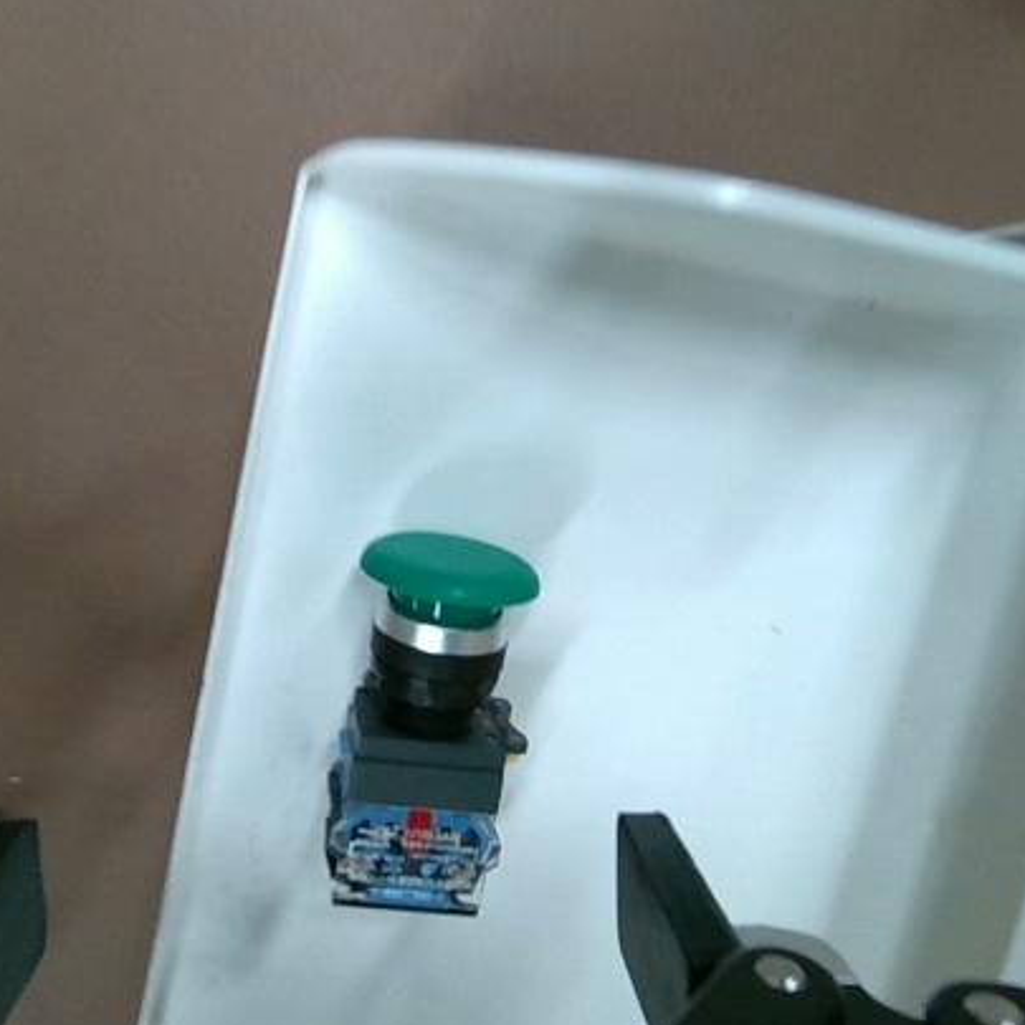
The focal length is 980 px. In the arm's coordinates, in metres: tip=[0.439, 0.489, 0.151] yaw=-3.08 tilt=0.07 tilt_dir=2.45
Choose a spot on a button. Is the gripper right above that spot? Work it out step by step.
Button: at (434, 712)
Where the gripper would land: (330, 670)
Gap right in the image ≈ 0.023 m
Gap up in the image ≈ 0.001 m
Image right, in the arm's axes = (cos(yaw), sin(yaw)) = (cos(-3.08), sin(-3.08)) = (-0.998, -0.062)
Image up, in the arm's axes = (-sin(yaw), cos(yaw)) = (0.062, -0.998)
Move = gap right · image right + gap up · image up = 0.023 · (-0.998, -0.062) + 0.001 · (0.062, -0.998) = (-0.023, -0.002) m
Goal = tip + move = (0.439, 0.489) + (-0.023, -0.002) = (0.416, 0.487) m
Length of the move = √((-0.023)² + (-0.002)²) = 0.023 m
Lined up (within 0.02 m)? 0.023 ≥ 0.02, so no
